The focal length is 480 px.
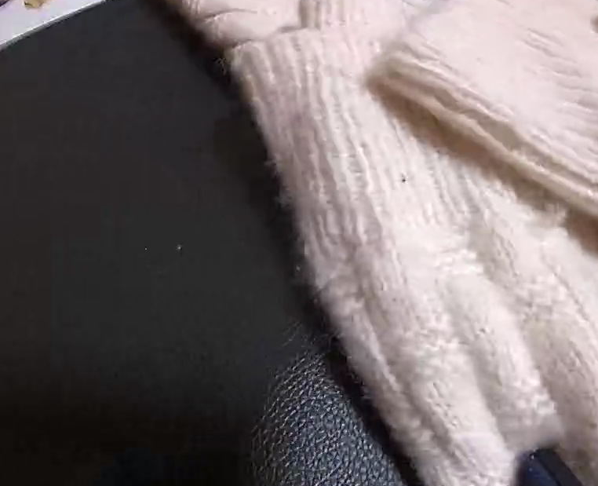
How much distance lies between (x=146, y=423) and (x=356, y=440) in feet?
0.169

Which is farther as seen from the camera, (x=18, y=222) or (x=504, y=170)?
(x=18, y=222)

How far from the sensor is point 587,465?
0.083m

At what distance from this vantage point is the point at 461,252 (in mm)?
104

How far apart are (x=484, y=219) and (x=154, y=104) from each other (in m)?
0.127

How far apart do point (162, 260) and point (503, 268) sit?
0.296 ft

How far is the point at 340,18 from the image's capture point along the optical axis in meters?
0.139

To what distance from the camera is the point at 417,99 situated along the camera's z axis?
11.5 cm

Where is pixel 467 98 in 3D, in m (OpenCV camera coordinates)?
(0.040, -0.036, 0.108)

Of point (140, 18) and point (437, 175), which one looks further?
point (140, 18)

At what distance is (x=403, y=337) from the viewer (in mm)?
99

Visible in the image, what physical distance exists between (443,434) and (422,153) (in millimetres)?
65

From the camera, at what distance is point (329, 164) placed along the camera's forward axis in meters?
0.117

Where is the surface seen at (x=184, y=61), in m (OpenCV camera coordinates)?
(-0.047, -0.076, 0.187)

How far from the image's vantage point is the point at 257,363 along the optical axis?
11.6cm

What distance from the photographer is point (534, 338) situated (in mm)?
94

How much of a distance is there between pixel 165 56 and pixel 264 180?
87 mm

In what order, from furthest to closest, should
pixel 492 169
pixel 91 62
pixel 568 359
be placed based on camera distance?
pixel 91 62
pixel 492 169
pixel 568 359

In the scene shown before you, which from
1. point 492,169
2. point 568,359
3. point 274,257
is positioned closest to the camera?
point 568,359

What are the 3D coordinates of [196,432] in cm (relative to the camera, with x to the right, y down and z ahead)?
(-2.5, 4.5, 10.7)

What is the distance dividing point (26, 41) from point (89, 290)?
0.565 ft

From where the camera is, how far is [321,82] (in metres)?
0.125

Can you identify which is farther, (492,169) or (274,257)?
(274,257)
